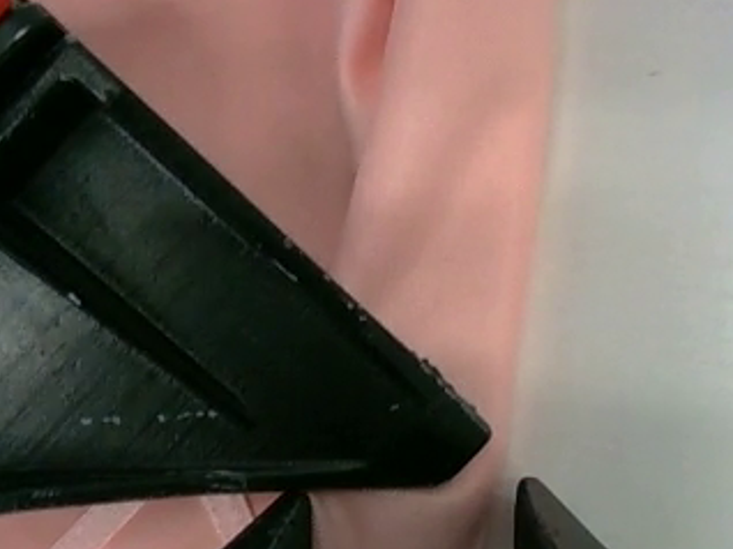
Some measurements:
Tell me the distance from the viewpoint to the napkin at 441,201.
(a) 15.3 cm
(b) 4.5 cm
(c) 8.3 cm
(d) 28.4 cm
-> a
Tell me the distance from the viewpoint to the point at 84,527.
(a) 49.1 cm
(b) 11.1 cm
(c) 18.2 cm
(d) 29.9 cm
-> c
Tell me the distance from the viewpoint to the point at 529,347.
(a) 9.6 cm
(b) 24.4 cm
(c) 6.0 cm
(d) 15.3 cm
-> d
